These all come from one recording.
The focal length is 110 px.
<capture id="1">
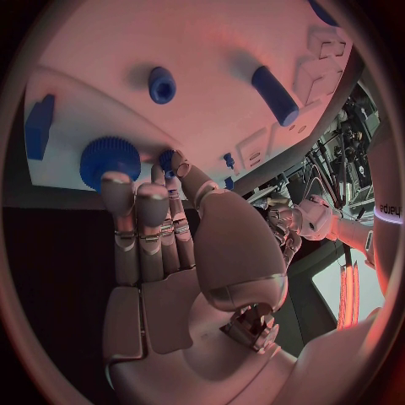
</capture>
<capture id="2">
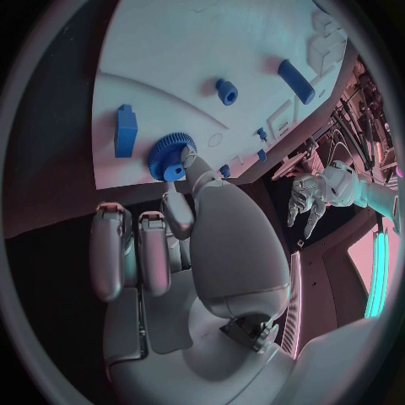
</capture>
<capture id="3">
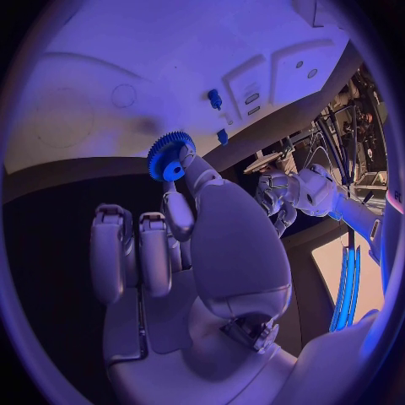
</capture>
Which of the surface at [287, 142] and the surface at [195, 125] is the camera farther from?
The surface at [287, 142]
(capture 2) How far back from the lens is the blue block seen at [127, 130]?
55 millimetres
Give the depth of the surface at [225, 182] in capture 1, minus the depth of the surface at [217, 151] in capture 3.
-62 millimetres
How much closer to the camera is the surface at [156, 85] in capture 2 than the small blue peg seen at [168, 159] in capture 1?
62 millimetres
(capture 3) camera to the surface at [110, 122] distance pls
88 millimetres
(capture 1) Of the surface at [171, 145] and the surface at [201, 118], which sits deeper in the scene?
The surface at [171, 145]
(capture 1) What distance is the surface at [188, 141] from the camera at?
118 millimetres
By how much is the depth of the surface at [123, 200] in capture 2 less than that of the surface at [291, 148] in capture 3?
831 millimetres
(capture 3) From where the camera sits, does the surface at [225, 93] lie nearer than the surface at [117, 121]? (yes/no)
No
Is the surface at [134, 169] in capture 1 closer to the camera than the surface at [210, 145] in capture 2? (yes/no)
Yes
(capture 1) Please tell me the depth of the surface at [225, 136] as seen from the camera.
132 millimetres
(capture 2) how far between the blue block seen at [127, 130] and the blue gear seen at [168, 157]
60 millimetres
